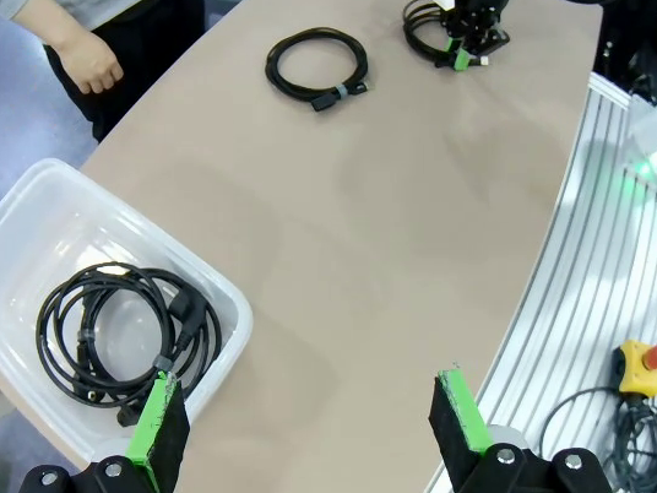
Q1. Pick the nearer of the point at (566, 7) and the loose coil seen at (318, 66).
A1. Closer: the loose coil seen at (318, 66)

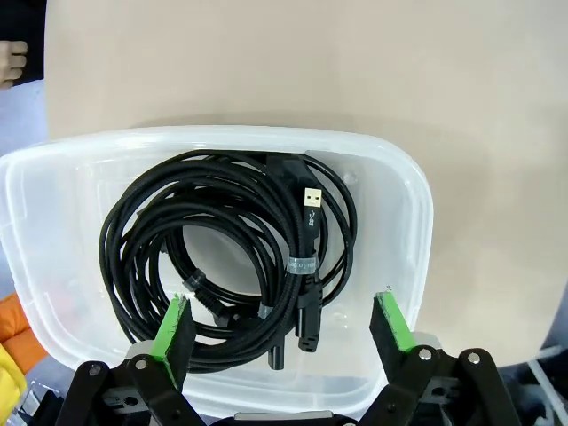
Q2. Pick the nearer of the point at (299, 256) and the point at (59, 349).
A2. Closer: the point at (299, 256)

